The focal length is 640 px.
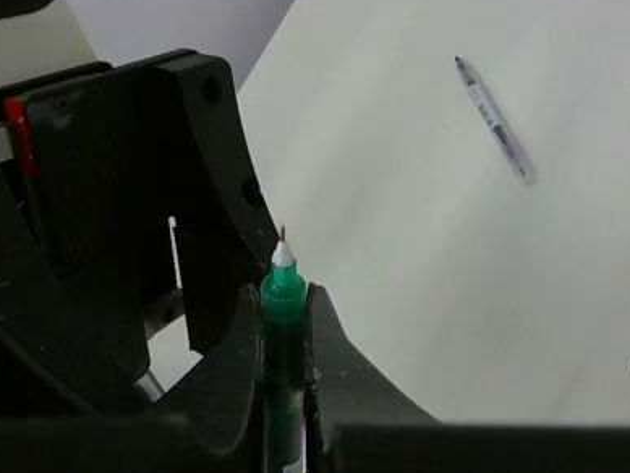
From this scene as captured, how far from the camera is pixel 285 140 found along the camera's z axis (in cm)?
61.0

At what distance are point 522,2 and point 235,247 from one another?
378mm

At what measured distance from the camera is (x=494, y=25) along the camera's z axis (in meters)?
0.475

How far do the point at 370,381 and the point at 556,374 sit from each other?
0.882ft

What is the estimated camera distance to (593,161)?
14.45 inches

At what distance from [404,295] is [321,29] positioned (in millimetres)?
349

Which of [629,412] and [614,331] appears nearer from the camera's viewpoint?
[629,412]

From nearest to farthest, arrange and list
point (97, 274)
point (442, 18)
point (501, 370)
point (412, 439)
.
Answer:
point (412, 439), point (97, 274), point (501, 370), point (442, 18)

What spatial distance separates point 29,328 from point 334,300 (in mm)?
343

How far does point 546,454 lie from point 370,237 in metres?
0.436

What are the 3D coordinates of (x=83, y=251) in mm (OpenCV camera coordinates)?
(-64, 4, 173)

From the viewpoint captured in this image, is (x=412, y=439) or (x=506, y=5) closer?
(x=412, y=439)

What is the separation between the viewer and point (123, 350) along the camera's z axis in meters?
0.197

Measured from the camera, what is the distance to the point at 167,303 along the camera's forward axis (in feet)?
0.715

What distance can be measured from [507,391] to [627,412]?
6.2 centimetres

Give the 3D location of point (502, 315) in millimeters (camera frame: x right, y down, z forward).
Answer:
(107, 45, 366)

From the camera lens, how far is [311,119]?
59.6 centimetres

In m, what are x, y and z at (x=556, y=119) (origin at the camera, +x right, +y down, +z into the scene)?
(0.151, -0.074, 0.398)

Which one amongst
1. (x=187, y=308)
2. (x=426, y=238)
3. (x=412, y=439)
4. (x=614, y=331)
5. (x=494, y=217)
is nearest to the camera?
(x=412, y=439)

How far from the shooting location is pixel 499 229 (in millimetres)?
392

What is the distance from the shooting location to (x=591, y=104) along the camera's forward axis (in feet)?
1.261

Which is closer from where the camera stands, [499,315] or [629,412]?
[629,412]

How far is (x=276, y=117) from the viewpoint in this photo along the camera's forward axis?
0.642 metres
